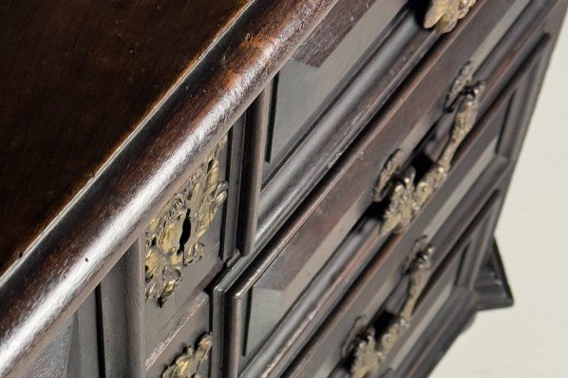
From the camera's point of view, is the drawer front at column 380, row 176 or the surface at column 230, row 51 farther away?
Answer:
That's the drawer front at column 380, row 176.
Is the camera more than 77 inches away from the antique hardware at column 431, row 180? (Y/N)
Answer:
N
Verify: the surface at column 98, row 225 has smaller depth from the camera than the surface at column 528, row 361. (Y/N)
Answer:
Y
Depth estimate for the surface at column 501, row 343, please. (in inches)
Answer:
The surface at column 501, row 343 sits about 60.5 inches away.
Checking: how far is the antique hardware at column 431, row 180 from the drawer front at column 380, row 176, in inches?
Answer:
Around 2.6 inches, point to point.
Estimate the distance that separates the surface at column 98, row 225 and the surface at column 501, row 343. (in inches)
Answer:
I'd say 31.0 inches.
